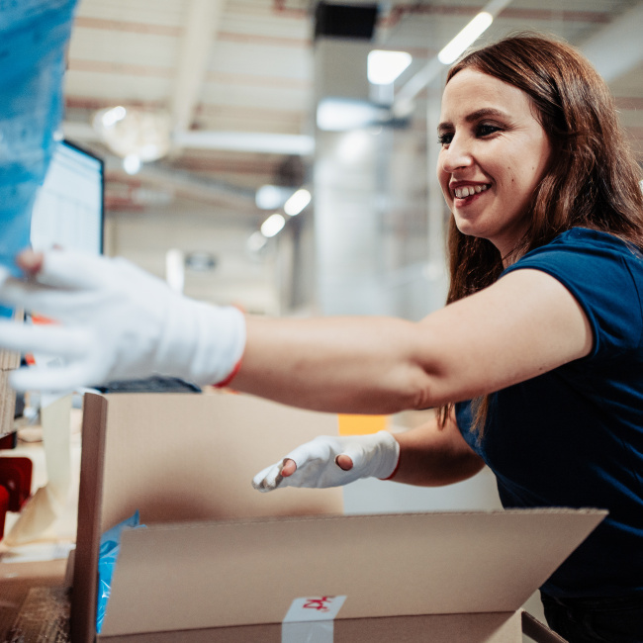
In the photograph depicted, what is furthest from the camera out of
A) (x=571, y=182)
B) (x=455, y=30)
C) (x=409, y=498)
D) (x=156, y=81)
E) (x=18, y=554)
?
(x=156, y=81)

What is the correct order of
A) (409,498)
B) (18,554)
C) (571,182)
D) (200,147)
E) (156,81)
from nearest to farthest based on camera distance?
(571,182) < (18,554) < (409,498) < (156,81) < (200,147)

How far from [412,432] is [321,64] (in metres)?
4.93

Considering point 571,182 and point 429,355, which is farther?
point 571,182

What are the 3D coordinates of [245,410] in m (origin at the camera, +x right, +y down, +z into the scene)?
(-0.13, 0.16, 1.06)

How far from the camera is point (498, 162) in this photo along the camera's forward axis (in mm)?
926

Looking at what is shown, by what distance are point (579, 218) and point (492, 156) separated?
6.4 inches

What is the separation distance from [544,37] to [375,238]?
17.2 ft

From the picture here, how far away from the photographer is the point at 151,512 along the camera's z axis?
3.26 feet

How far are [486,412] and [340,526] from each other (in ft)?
1.34

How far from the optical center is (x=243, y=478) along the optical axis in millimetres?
1050

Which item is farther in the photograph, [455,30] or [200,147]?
[200,147]

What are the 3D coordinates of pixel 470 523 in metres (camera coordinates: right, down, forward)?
(0.15, 0.20, 0.60)

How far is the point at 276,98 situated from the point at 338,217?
8.28 ft

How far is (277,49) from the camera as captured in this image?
6344 mm

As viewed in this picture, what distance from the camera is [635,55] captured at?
276 centimetres

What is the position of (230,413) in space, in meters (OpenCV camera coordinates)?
(-0.16, 0.16, 1.06)

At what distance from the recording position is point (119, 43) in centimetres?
612

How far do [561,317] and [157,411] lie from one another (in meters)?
0.66

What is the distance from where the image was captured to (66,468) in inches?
46.2

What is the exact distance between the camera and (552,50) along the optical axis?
953 mm

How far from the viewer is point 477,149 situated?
0.95m

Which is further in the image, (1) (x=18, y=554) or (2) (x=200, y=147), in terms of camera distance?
(2) (x=200, y=147)
